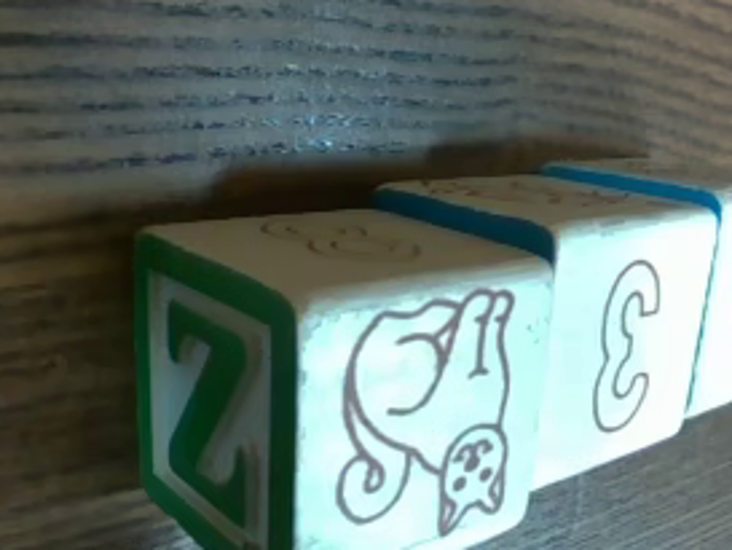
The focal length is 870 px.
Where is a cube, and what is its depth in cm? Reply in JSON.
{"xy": [339, 325], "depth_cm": 6.8}
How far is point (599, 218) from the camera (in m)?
0.089
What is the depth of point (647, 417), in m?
0.103
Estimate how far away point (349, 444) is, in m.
0.072
